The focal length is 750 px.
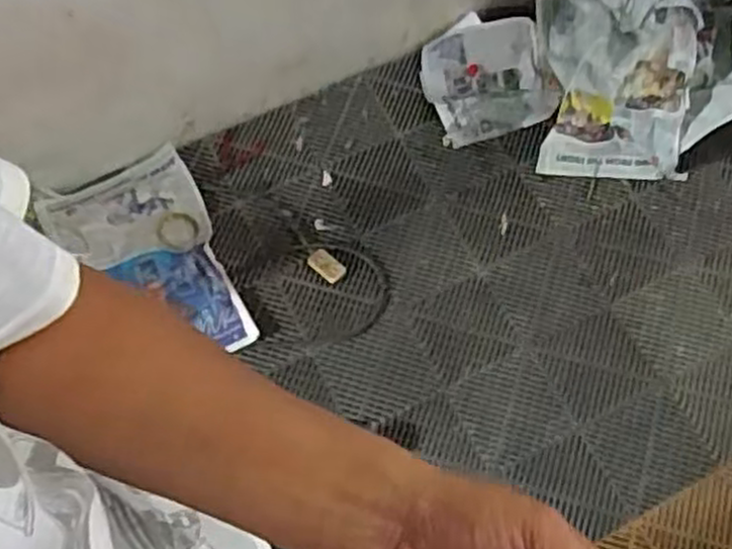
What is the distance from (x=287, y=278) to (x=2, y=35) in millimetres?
651

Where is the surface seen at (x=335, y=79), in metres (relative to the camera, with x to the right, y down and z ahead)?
(-0.062, -0.430, 1.699)

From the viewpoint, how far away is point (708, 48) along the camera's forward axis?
4.961ft

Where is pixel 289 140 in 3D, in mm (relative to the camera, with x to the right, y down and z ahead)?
(-166, -303, 1746)

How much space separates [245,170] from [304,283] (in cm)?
29.3

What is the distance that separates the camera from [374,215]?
1.654 m

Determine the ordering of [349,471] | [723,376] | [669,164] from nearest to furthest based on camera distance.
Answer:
[349,471] → [723,376] → [669,164]

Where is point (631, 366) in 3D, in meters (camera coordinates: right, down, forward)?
(0.534, 0.185, 1.454)

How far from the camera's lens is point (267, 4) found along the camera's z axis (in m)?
1.549

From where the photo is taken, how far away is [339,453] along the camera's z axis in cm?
37.6

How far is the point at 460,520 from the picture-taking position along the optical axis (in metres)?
0.346

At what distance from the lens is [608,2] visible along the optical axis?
161.3 centimetres

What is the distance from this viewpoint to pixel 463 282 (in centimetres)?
155.2

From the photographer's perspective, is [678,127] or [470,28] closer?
[678,127]

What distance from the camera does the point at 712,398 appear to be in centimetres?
141.5

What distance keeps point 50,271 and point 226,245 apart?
1267 mm

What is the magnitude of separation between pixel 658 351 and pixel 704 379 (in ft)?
0.341

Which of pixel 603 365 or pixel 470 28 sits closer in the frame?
pixel 603 365

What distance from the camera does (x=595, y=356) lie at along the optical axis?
4.840 ft

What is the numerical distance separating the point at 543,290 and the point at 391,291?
0.317 metres

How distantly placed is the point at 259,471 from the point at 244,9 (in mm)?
1330

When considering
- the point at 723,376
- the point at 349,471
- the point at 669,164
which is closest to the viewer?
the point at 349,471

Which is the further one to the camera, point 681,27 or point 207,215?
point 207,215
